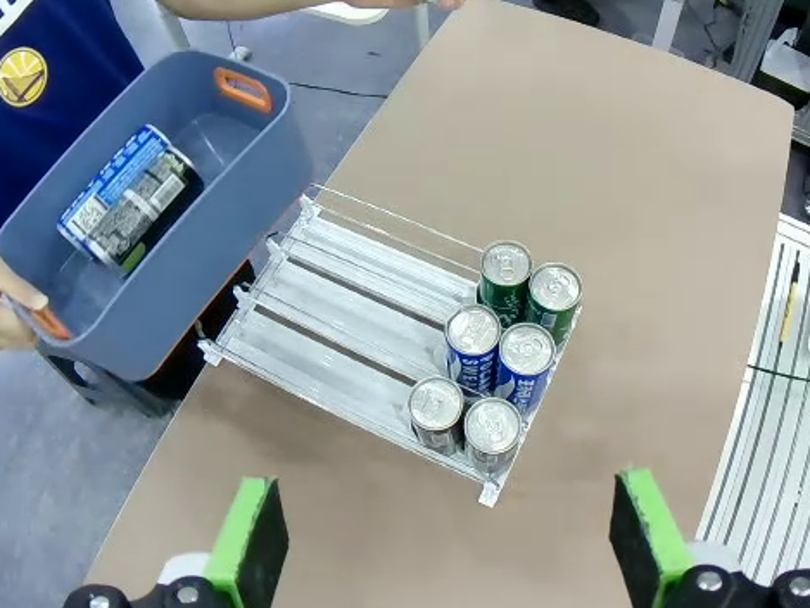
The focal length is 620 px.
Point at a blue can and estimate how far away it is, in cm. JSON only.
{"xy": [525, 342], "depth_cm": 56.3}
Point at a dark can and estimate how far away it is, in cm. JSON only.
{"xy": [506, 261], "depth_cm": 60.2}
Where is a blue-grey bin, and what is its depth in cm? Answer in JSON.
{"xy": [111, 322], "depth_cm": 42.4}
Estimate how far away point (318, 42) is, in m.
2.252
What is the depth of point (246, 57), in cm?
222.4
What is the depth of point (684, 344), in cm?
70.9
